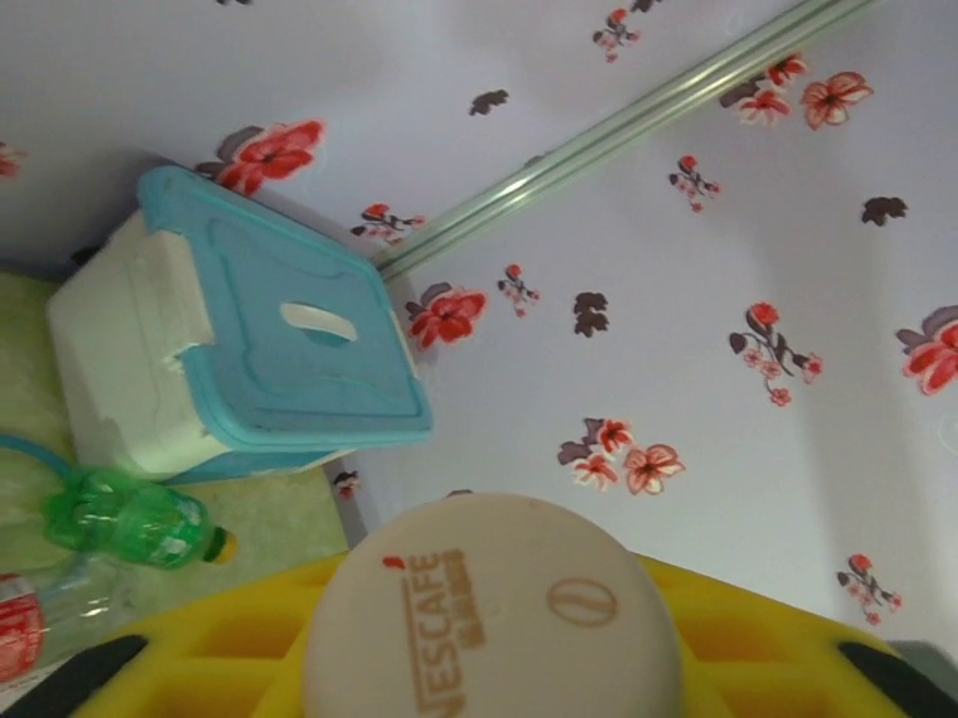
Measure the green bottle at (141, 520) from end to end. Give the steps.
True size: about 15.6 cm
Endpoints: (47, 500), (234, 540)
Size in the image = sqrt((234 - 47)^2 + (540 - 500)^2) = 191 px
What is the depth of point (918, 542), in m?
0.590
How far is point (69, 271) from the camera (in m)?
0.562
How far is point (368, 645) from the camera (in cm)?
5.2
